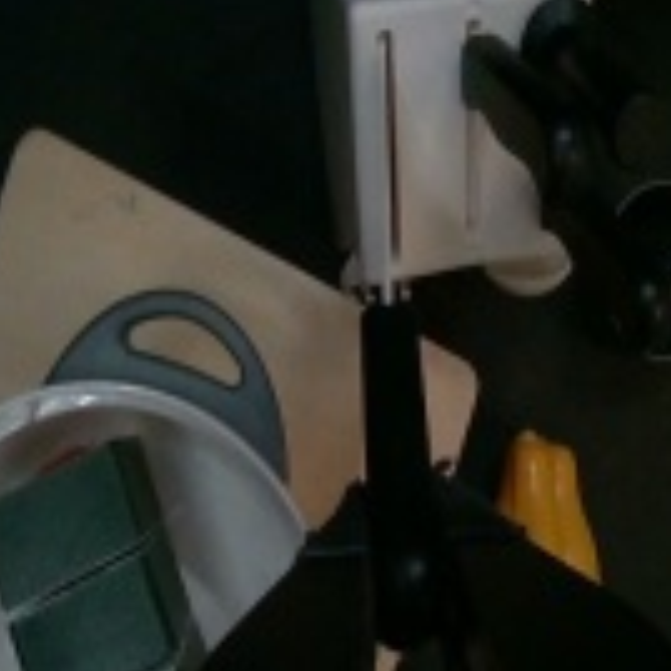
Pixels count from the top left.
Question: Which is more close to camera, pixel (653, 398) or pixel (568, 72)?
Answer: pixel (568, 72)

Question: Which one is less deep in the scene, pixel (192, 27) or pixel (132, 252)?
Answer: pixel (132, 252)

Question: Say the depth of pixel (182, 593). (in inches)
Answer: 8.5

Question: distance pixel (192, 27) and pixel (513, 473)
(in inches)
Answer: 7.6

